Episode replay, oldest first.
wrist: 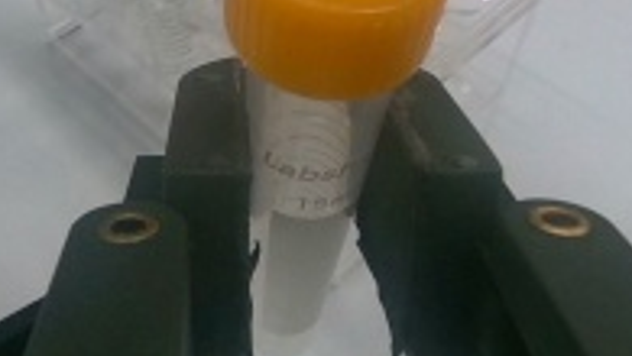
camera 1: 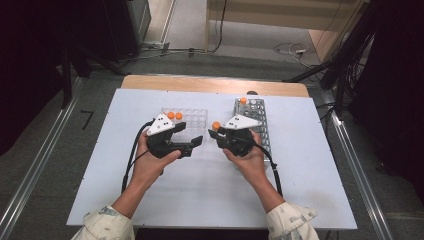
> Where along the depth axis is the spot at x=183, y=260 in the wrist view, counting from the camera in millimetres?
67 mm.
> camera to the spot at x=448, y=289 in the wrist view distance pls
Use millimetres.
Looks like 84 mm.
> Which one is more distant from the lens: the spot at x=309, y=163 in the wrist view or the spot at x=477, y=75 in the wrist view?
My answer is the spot at x=477, y=75 in the wrist view.
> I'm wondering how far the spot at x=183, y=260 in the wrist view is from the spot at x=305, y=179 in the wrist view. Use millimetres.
Around 20 mm.
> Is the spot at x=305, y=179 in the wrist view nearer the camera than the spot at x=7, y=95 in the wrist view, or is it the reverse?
The spot at x=305, y=179 in the wrist view is closer to the camera.
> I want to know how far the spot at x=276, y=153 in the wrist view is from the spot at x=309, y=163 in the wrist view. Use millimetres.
roughly 4 mm
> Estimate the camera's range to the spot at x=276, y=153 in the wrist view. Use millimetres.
78 mm or so.
